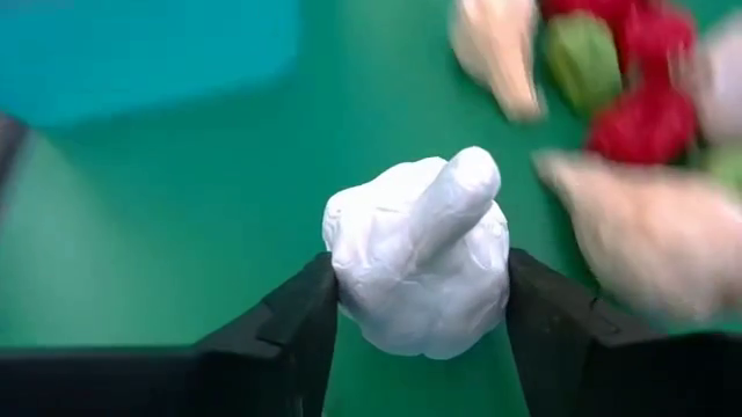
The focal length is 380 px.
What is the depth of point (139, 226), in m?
0.173
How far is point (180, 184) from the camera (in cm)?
18.0
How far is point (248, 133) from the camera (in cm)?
18.6
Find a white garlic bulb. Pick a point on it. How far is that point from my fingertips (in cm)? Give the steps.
Where the fingertips would meet: pixel (406, 271), depth ~ 10.9 cm
White garlic bulb: pixel (419, 257), depth ~ 8.8 cm
Forward = object depth - fingertip depth = 8.8 - 10.9 = -2.1 cm
Right of the fingertips ~ 0.1 cm
Down from the fingertips ~ -0.7 cm
Straight-line distance = sqrt(forward**2 + right**2 + down**2) = sqrt((-2.1)**2 + 0.1**2 + (-0.7)**2) = 2.2 cm
